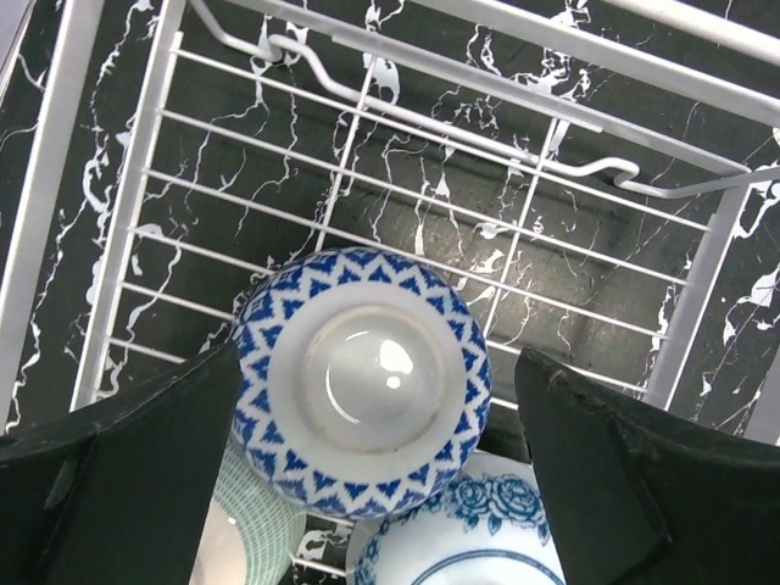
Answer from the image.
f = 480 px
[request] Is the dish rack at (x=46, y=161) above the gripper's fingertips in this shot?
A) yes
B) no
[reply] A
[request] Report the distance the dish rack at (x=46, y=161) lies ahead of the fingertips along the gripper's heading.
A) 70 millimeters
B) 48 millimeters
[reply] B
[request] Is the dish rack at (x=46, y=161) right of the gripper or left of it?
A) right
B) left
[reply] B
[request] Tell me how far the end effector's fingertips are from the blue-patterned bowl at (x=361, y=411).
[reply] 20 millimeters
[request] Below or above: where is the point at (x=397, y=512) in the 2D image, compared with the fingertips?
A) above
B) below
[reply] B
